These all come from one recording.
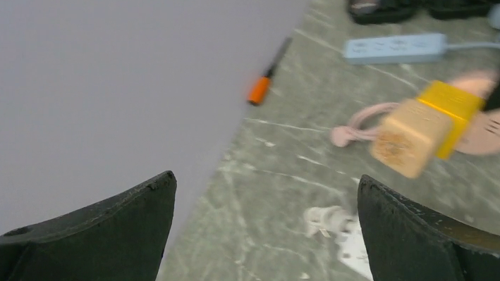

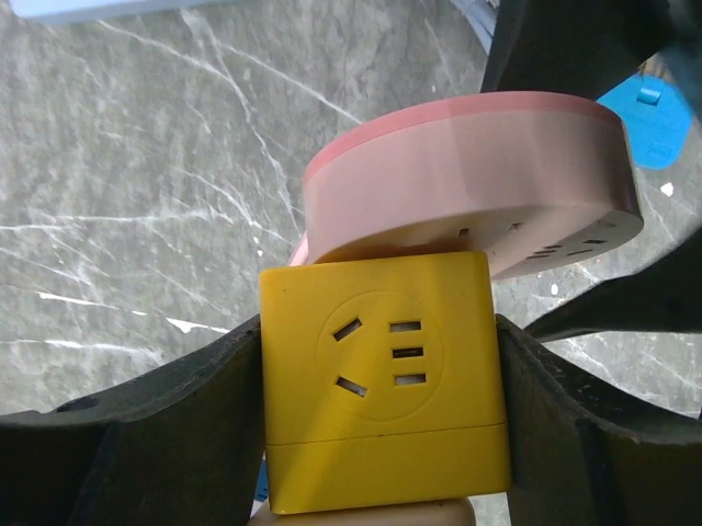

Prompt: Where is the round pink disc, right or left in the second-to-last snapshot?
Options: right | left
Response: right

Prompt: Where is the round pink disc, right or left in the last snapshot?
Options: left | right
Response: right

